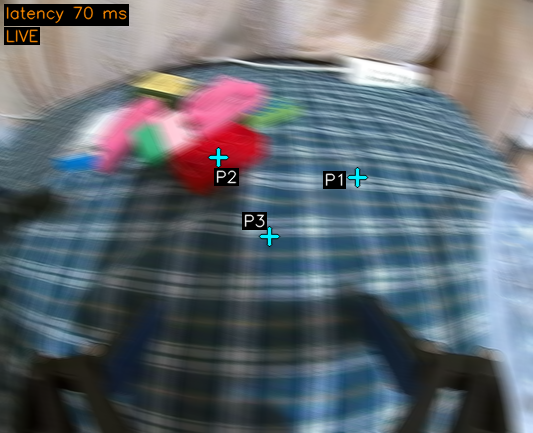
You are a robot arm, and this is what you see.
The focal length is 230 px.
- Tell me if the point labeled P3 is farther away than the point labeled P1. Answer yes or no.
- No
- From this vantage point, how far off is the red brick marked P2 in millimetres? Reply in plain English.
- I'd estimate 160 mm.
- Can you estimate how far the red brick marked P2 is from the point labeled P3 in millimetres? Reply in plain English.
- That's roughly 68 mm.
